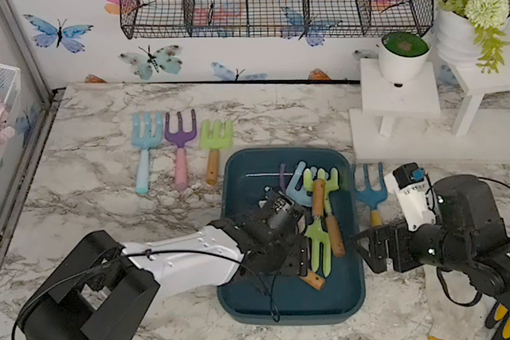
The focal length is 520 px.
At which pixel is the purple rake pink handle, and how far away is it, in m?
(180, 158), 1.102 m
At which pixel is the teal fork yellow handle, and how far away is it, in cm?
(370, 195), 105.9 cm
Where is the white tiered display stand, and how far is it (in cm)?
(499, 130), 113.2 cm
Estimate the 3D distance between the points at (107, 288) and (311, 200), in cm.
55.8
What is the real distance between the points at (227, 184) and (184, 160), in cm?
16.0
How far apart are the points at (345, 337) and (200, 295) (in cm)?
26.2
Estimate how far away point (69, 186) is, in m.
1.07
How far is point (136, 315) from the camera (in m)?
0.48
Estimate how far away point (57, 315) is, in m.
0.49
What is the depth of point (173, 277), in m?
0.55
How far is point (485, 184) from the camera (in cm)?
62.9
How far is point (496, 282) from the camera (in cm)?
58.0
